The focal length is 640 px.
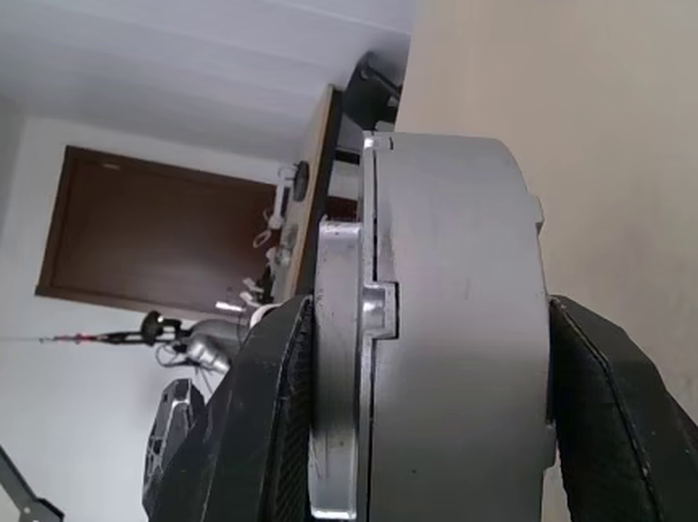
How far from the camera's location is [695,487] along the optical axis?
6.6 centimetres

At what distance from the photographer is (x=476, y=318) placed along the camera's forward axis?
3.27 inches

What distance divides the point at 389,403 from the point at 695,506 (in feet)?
0.113

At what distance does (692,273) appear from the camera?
219 millimetres

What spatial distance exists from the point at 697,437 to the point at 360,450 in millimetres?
39

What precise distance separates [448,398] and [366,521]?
20mm

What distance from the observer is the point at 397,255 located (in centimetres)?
8.7

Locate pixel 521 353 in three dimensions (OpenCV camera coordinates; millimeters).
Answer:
(22, 12, 82)

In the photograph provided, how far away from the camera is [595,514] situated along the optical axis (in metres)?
0.077

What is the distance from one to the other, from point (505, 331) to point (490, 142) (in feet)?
0.121

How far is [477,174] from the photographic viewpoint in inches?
3.85

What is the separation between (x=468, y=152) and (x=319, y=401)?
0.150 ft

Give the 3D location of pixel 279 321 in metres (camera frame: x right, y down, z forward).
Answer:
(-0.010, 0.008, 0.090)

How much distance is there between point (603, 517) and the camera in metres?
0.075

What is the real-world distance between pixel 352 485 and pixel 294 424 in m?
0.017

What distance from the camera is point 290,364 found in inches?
3.20

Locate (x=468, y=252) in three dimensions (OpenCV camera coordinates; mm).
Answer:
(17, -1, 88)

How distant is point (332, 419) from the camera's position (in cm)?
9.1
